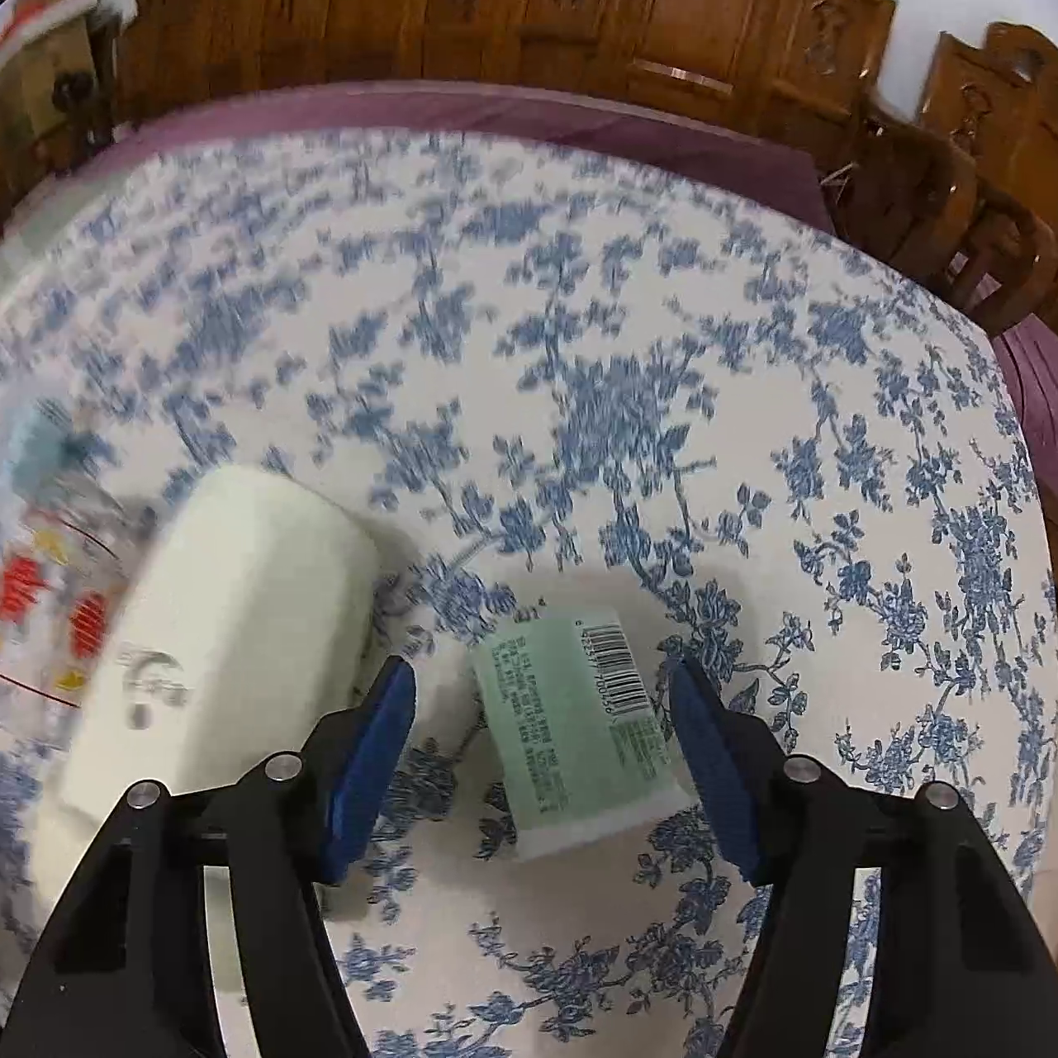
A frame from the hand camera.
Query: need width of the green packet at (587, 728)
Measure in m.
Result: 0.042 meters
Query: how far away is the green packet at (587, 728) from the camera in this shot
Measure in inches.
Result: 4.7 inches
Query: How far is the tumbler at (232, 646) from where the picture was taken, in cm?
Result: 10.0 centimeters
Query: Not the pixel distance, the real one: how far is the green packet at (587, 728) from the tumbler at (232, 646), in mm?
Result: 88 millimeters
